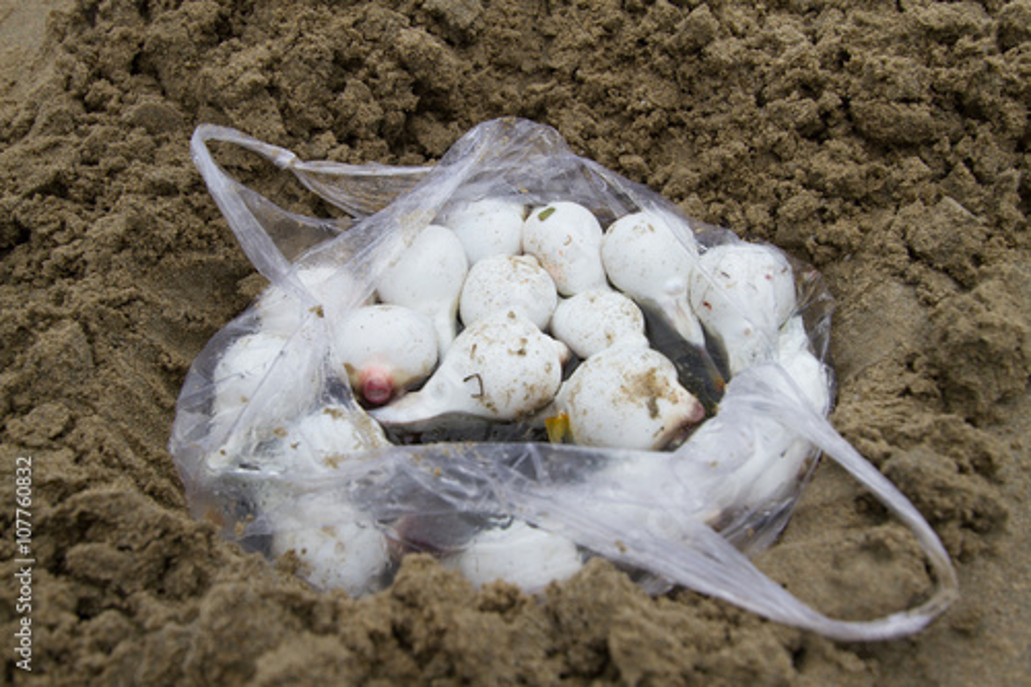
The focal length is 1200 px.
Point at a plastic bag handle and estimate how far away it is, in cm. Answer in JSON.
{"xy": [728, 562], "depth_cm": 50.1}
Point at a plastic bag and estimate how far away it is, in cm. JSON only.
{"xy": [491, 479], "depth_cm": 53.0}
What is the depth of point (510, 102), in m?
0.707
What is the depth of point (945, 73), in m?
0.628
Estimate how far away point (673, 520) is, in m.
0.516
